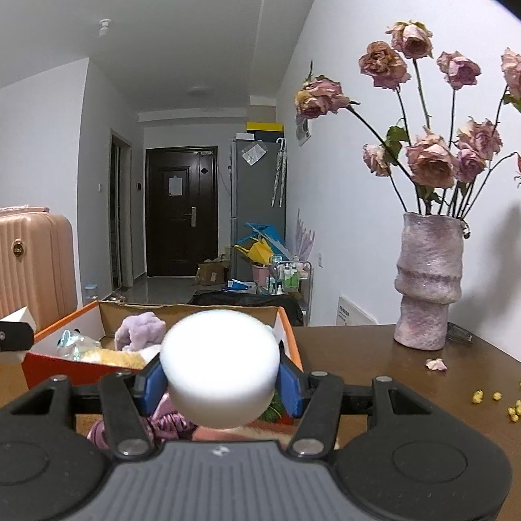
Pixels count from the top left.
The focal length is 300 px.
Q1. Sorting by position in the frame with the lowest in the image listed first, which of the white round sponge or the mauve vase comes first?
A1. The white round sponge

Q2. If one sentence says the mauve vase is not left of centre and another says the mauve vase is not right of centre, which sentence is correct, the second or the first?
A2. The first

Q3. If the mauve vase were turned to face the white round sponge, would it be facing to the left or right in the photo?
A3. Left

Q4. Would the mauve vase slide through a gap that the white round sponge only barely fits through?
A4. No

Q5. If you moved each item into the custom-cut foam slot meant for the other, which would drop in easily, the mauve vase or the white round sponge?
A5. The white round sponge

Q6. Which half of the picture would contain the lilac plush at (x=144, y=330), right or left, after a flip that keeps the left and right edges where they are?
A6. Left

